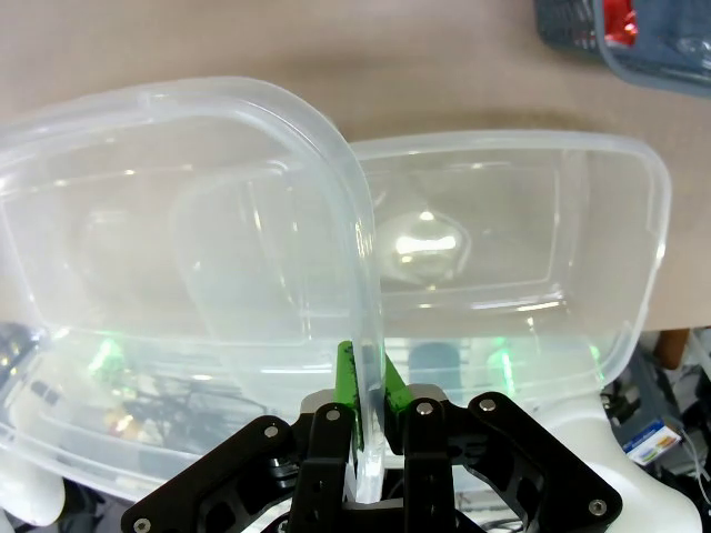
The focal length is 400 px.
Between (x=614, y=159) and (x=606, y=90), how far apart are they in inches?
2.26

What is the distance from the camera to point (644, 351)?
4.802 ft

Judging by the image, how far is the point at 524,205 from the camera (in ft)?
1.021

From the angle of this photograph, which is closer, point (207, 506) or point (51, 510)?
point (207, 506)

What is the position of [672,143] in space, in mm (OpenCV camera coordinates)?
(277, -114, 262)

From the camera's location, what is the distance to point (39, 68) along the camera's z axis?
0.271m

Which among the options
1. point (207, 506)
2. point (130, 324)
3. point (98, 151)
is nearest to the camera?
point (207, 506)

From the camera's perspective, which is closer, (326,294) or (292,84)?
(292,84)

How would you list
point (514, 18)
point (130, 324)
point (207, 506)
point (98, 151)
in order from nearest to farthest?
point (207, 506)
point (514, 18)
point (98, 151)
point (130, 324)

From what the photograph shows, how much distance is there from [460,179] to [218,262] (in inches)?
8.18

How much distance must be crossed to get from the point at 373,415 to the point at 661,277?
0.373 meters

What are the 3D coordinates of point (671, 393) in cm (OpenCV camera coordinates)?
(137.7, 52.1, 132.2)

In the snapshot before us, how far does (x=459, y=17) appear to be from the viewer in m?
0.241

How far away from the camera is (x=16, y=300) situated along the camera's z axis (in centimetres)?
36.5

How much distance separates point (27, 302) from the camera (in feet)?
1.190

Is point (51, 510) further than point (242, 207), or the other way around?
point (51, 510)

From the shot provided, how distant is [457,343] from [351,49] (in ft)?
0.855

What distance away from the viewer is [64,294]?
0.348 meters

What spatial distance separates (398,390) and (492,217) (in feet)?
0.776

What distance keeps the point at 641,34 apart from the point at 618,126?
82 millimetres

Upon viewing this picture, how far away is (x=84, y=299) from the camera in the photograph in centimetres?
34.8

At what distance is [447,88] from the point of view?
27.0 cm

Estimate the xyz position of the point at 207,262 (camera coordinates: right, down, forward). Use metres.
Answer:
(-0.125, -0.010, 0.323)
